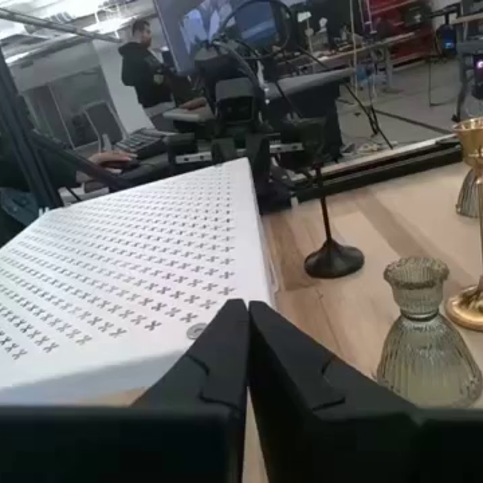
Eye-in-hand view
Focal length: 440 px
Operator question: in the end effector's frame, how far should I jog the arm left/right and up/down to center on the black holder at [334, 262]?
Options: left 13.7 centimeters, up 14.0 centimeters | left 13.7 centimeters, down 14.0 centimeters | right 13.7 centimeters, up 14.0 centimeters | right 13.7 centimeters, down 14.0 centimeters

right 13.7 centimeters, down 14.0 centimeters

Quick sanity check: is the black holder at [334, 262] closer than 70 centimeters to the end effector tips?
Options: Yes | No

Yes

